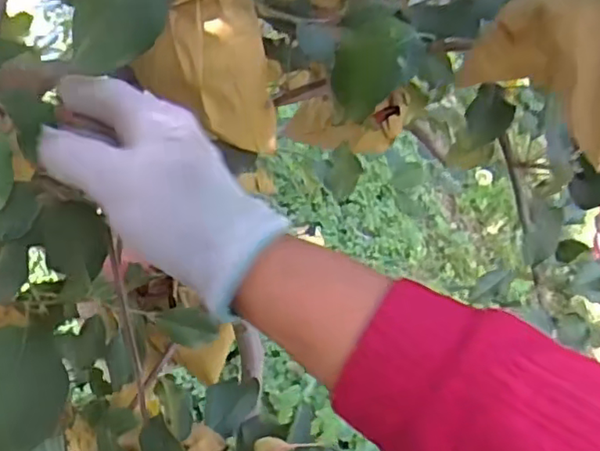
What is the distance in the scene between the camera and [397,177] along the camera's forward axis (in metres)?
2.398

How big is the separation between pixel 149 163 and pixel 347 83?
17.8 cm

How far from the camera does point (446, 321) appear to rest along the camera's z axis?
257 mm

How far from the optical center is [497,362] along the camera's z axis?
245mm

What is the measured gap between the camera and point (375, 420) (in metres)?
0.268

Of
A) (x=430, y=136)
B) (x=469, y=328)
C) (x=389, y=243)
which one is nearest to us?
(x=469, y=328)

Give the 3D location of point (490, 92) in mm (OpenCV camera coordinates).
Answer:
(145, -97, 504)

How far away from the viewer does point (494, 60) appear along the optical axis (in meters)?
0.352

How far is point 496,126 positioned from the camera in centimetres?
48.2

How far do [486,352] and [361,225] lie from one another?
6.222ft

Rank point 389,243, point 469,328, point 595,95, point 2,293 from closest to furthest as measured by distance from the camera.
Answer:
point 469,328
point 595,95
point 2,293
point 389,243

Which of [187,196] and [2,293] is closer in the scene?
[187,196]

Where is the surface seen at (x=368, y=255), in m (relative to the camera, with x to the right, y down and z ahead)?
(0.205, 0.109, 1.894)

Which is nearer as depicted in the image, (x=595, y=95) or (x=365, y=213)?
(x=595, y=95)

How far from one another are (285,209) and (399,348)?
1836 mm

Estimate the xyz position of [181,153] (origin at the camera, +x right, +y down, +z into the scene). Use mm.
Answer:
(-55, -30, 267)

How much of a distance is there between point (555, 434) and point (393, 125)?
16.67 inches

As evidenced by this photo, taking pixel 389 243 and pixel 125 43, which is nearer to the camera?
pixel 125 43

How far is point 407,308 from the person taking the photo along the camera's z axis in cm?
26.0

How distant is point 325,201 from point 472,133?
1.699m

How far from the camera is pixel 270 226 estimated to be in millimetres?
267

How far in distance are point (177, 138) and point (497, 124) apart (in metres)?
0.293

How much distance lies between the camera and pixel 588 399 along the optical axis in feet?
0.796
